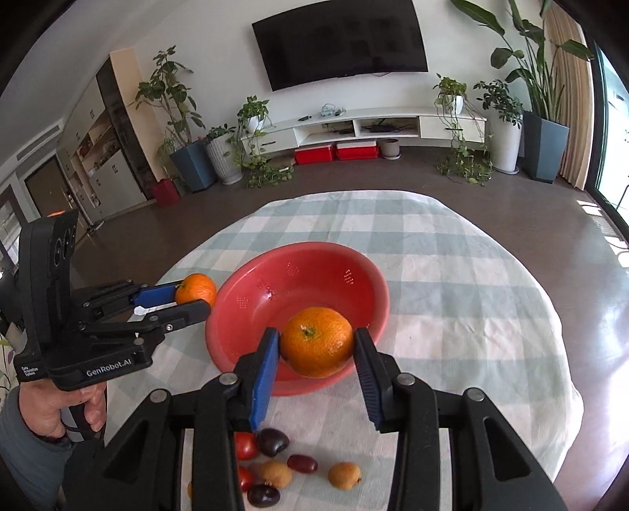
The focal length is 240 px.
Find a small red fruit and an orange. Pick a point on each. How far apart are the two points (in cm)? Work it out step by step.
Small red fruit: at (245, 442), depth ≈ 17.2 cm
Orange: at (317, 337), depth ≈ 11.0 cm
Gap in the image plane ≈ 14.0 cm
Depth gap = 17.2 - 11.0 = 6.2 cm
Total distance = sqrt(gap in the image plane^2 + depth gap^2) = sqrt(14.0^2 + 6.2^2) = 15.3 cm
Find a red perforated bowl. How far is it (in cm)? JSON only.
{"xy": [289, 279], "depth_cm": 31.9}
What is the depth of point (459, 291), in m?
0.264
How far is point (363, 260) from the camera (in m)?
0.261
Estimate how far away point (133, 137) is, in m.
1.965
